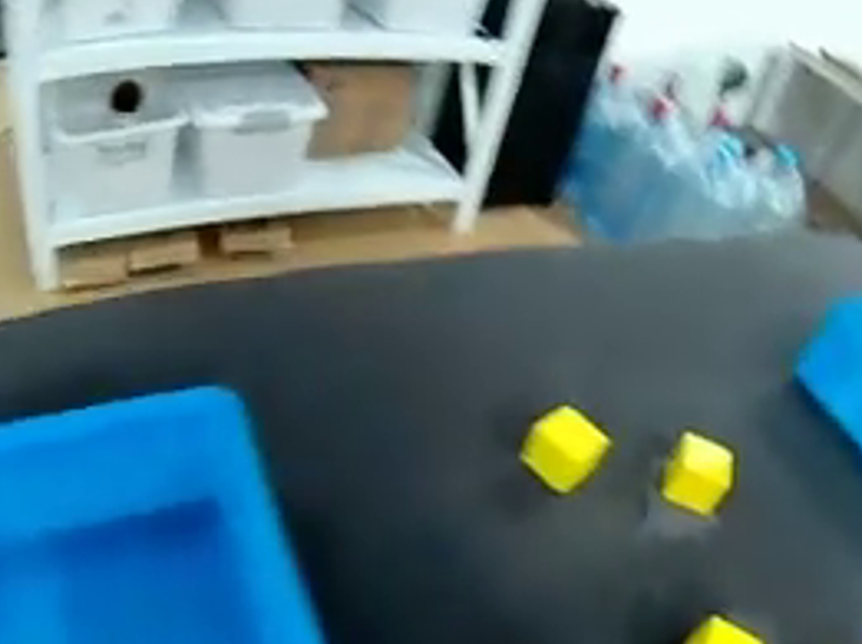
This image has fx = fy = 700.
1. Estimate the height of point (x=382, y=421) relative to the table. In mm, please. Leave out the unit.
0
